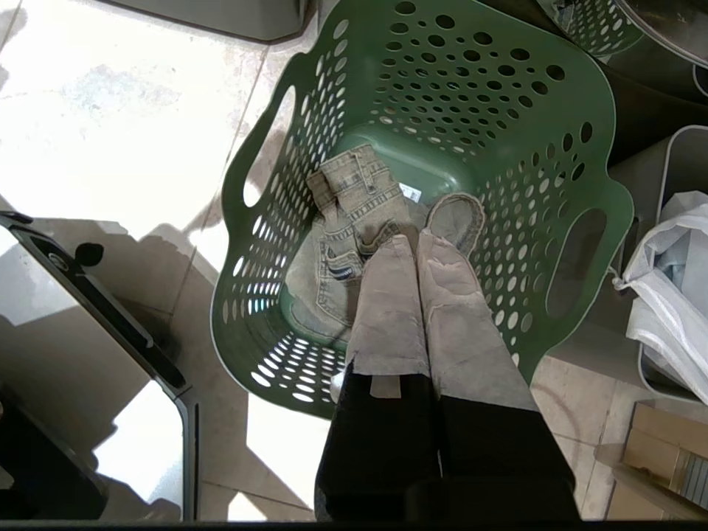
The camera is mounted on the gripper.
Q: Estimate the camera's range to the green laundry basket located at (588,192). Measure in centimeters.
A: Its depth is about 41.9 cm.
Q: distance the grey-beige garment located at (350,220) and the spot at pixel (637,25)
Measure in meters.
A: Somewhere around 0.316 m.
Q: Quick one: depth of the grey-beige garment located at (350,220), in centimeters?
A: The camera is 53.6 cm from the grey-beige garment located at (350,220).
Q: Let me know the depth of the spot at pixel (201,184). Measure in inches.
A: Roughly 27.2 in from the viewpoint.
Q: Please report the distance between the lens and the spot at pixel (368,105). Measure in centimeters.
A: About 58.1 cm.
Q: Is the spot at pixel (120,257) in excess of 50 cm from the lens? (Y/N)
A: Y
